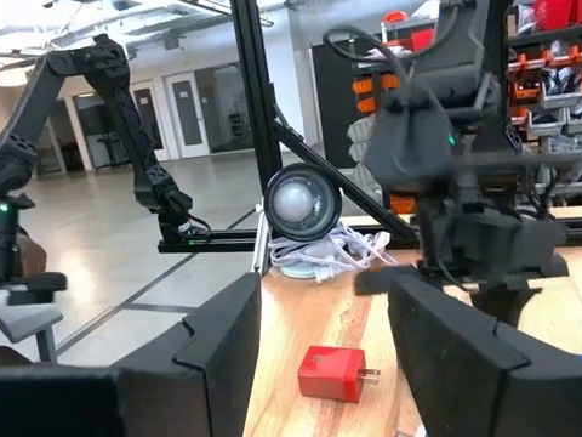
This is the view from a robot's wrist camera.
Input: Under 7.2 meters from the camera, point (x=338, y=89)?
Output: yes
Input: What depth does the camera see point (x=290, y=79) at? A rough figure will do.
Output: The distance from the camera to point (x=290, y=79) is 5.1 meters.
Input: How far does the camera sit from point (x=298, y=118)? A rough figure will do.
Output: The photo places point (x=298, y=118) at a depth of 5.2 meters.
